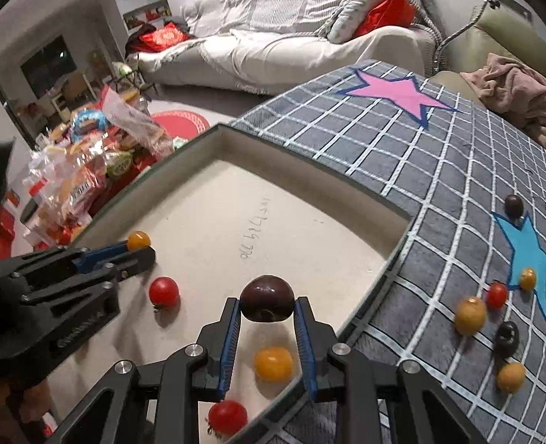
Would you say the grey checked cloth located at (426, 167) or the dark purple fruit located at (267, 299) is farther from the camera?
The grey checked cloth
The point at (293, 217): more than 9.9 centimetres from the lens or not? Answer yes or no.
Yes
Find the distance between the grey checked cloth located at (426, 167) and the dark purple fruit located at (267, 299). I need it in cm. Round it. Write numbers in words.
Twenty-two centimetres
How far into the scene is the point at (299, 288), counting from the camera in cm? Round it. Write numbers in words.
Fifteen centimetres
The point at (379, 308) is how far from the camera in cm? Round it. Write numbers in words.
Fourteen centimetres
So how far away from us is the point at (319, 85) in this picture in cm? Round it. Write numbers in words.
Thirty-four centimetres
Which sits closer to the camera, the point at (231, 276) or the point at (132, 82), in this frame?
The point at (231, 276)
